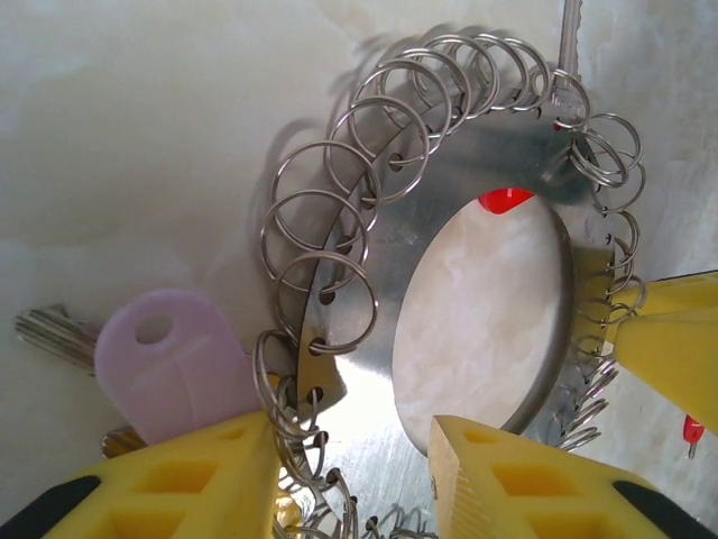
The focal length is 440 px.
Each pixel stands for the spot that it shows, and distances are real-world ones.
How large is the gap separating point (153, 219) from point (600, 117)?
16.4cm

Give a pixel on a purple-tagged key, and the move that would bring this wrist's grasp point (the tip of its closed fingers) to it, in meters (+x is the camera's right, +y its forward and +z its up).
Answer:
(169, 359), offset (-0.035, -0.012, 0.018)

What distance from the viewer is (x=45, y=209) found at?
70mm

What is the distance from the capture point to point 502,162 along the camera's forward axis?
5.12 inches

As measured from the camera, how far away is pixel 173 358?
0.269ft

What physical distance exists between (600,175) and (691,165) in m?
0.11

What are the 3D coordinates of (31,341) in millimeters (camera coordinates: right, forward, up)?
(-52, 71, -11)

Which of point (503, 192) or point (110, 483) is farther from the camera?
point (503, 192)

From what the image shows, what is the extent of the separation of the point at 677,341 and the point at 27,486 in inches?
6.32

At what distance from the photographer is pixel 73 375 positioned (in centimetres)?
7.5

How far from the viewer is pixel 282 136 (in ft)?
0.30

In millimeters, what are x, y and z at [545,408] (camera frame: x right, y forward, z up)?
(72, 163, -50)

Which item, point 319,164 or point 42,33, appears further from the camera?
point 319,164

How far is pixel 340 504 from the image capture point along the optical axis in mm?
110

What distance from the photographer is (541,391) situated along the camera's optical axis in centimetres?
16.3

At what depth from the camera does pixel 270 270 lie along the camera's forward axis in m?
0.09

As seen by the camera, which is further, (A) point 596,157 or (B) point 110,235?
(A) point 596,157

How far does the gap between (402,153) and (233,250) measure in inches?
1.88

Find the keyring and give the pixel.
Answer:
[325,301]

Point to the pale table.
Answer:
(136, 147)
